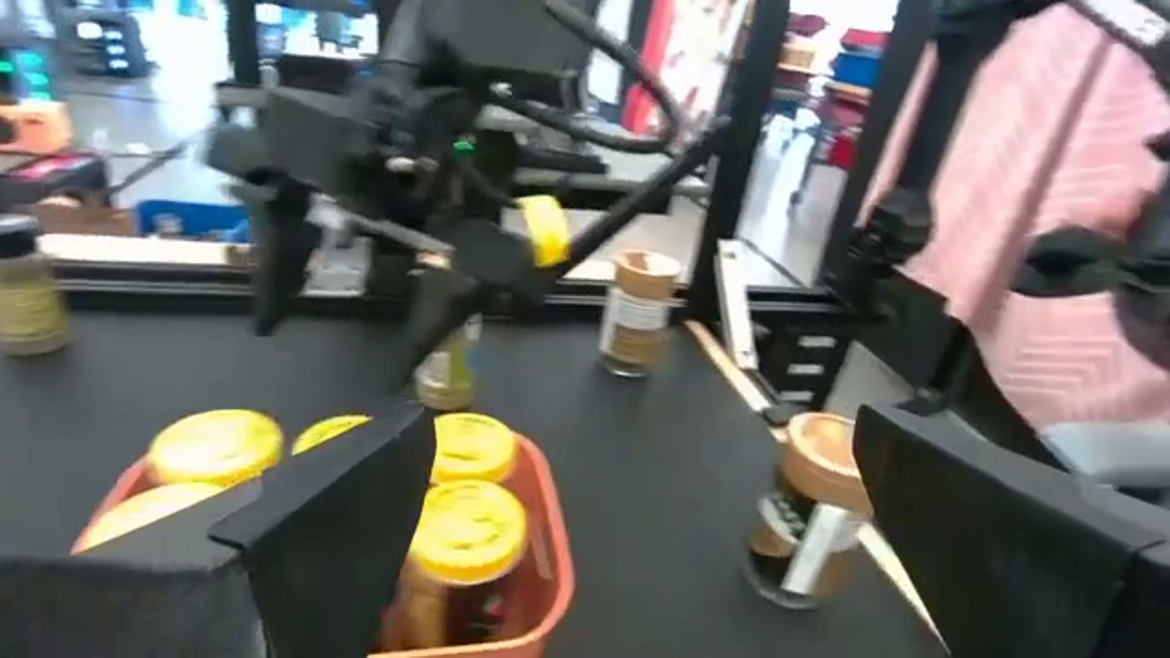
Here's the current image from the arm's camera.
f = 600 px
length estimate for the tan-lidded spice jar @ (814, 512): 124 mm
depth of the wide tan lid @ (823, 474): 324 mm
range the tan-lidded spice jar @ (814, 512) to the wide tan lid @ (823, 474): 27 mm
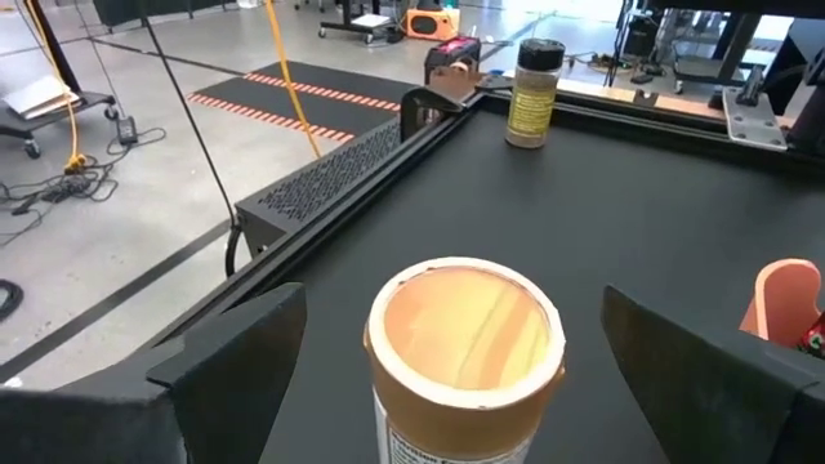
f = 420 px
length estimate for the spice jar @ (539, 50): 109 mm
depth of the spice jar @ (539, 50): 410 mm
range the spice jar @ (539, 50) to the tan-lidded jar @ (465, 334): 370 mm
